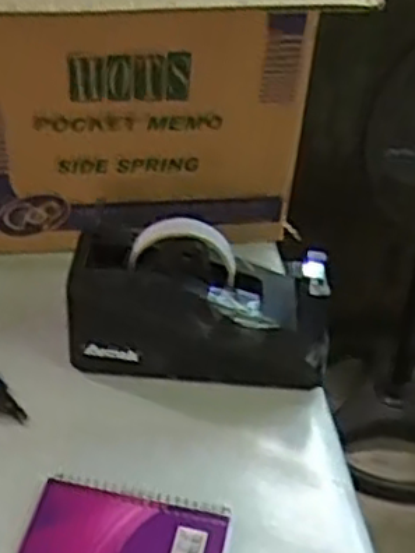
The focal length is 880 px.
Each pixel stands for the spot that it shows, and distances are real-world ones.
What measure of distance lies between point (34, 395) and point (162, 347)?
107 millimetres

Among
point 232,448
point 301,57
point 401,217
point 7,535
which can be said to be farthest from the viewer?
point 401,217

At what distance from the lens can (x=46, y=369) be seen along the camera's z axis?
703 mm

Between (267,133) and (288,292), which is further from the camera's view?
(267,133)

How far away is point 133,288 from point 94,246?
5.4 centimetres

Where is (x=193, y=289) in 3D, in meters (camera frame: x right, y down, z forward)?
(-0.011, 0.010, 0.663)

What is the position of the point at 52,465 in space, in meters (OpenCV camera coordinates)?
(-0.112, 0.136, 0.627)

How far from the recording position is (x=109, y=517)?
1.921 ft

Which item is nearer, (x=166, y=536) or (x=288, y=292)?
(x=166, y=536)

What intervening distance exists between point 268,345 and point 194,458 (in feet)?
0.341

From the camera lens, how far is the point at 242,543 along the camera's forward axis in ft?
1.916

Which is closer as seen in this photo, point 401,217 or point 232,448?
point 232,448

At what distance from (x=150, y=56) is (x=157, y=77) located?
0.022 meters

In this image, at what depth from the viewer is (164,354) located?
682 mm

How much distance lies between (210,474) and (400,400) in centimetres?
121.1

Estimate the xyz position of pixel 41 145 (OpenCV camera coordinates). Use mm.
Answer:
(-144, -113, 753)

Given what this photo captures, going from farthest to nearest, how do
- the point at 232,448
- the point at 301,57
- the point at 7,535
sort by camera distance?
the point at 301,57, the point at 232,448, the point at 7,535

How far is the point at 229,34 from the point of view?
27.31 inches

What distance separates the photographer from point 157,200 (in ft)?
2.665

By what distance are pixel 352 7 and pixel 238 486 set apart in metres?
0.331

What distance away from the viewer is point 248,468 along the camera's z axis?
2.092 feet

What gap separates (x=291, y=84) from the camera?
2.483 ft

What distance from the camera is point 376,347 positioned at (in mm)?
2003
